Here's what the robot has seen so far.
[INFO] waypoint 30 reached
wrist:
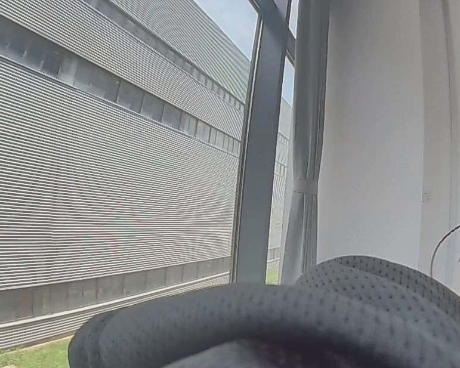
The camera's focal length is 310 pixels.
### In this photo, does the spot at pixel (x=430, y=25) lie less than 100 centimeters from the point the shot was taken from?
no

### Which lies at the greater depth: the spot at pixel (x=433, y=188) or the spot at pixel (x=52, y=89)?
the spot at pixel (x=433, y=188)

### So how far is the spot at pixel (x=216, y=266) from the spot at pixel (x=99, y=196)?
~67 centimeters

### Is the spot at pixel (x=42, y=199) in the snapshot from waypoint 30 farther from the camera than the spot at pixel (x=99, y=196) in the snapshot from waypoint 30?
no

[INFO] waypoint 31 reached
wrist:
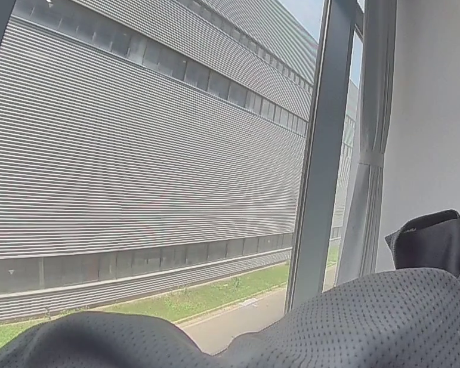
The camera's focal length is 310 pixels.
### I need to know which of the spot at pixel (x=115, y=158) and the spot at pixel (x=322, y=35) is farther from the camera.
the spot at pixel (x=322, y=35)

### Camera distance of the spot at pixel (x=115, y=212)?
~82 centimeters

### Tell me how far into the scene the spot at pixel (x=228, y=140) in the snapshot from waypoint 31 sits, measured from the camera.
~111 centimeters

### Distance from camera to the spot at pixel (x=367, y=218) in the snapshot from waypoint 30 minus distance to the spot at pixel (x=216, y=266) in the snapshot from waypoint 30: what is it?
~44 centimeters

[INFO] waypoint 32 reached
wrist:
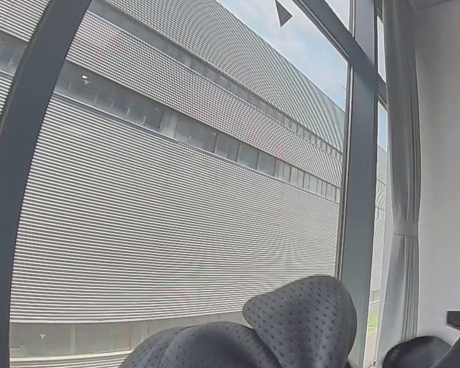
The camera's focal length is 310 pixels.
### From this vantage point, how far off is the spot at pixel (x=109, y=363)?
~70 centimeters

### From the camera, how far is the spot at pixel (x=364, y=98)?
~162 centimeters

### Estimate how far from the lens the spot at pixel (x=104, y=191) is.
~74 centimeters

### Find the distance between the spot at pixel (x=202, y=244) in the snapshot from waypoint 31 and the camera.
~107 centimeters

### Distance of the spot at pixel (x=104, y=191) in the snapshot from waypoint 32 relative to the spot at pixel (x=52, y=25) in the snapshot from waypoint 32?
~37 centimeters

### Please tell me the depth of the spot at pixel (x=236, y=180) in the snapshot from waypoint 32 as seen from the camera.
~102 centimeters

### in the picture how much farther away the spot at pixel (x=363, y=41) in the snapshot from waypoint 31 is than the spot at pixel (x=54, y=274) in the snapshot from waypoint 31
~100 centimeters

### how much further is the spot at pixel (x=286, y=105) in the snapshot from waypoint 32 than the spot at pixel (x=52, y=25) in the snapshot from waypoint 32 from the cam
~66 centimeters

